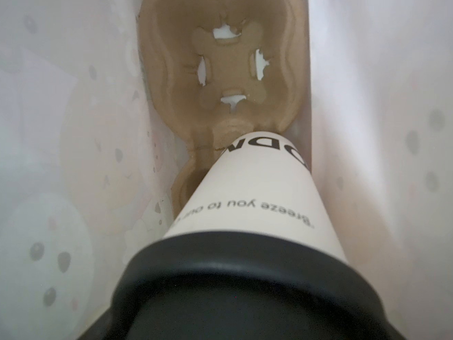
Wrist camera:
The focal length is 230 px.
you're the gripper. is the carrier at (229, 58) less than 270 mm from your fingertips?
Yes
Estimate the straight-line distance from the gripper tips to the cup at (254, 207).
Estimated at 4.4 cm.
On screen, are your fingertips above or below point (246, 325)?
In the photo, the fingertips are above point (246, 325).
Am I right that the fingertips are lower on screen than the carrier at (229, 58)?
Yes.
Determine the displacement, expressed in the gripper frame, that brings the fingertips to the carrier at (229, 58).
Go 1.2 cm to the left, 7.8 cm up and 13.3 cm forward.
